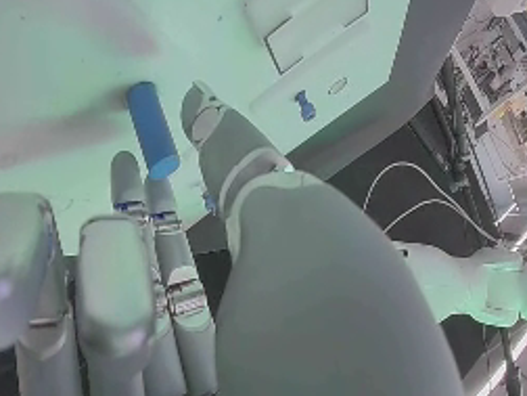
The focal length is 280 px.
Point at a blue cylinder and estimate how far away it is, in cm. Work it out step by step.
Pixel: (145, 107)
Opposite edges: (136, 84), (167, 175)
Size in the image = √((167 - 136)² + (175 - 84)²) = 96 px
Physical size ≈ 4.3 cm
Depth = focal length · physical size / size in the image = 280 · 4.3 / 96 = 12.5 cm
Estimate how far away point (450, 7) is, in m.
0.23
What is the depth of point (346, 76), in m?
0.25
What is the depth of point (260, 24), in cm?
12.9
